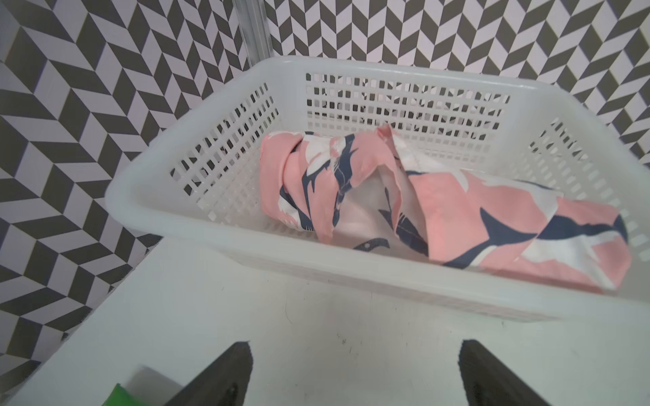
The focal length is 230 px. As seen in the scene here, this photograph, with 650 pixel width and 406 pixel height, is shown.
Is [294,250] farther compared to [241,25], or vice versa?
[241,25]

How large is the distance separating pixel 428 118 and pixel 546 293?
10.97 inches

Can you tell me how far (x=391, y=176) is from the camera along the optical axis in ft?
0.572

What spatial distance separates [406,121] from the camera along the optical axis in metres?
0.328

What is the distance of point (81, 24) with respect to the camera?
0.210 meters

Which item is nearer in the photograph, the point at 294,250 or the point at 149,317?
the point at 294,250

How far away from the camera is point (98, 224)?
9.91 inches

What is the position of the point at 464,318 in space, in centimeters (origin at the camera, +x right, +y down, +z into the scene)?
(11.6, 9.0, 20.5)

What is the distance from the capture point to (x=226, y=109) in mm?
224

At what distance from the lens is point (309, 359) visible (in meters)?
0.184

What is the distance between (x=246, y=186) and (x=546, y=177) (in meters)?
0.333

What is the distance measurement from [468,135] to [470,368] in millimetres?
321

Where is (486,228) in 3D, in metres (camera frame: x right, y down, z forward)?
(0.097, 0.010, 0.148)

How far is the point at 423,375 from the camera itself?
0.178m

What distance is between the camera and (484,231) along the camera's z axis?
147 mm

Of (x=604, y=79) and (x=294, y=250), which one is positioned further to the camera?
(x=604, y=79)

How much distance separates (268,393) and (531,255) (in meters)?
0.207

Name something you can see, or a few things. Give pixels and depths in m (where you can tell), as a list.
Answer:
- shorts (439,218): 0.149 m
- green packet (123,396)
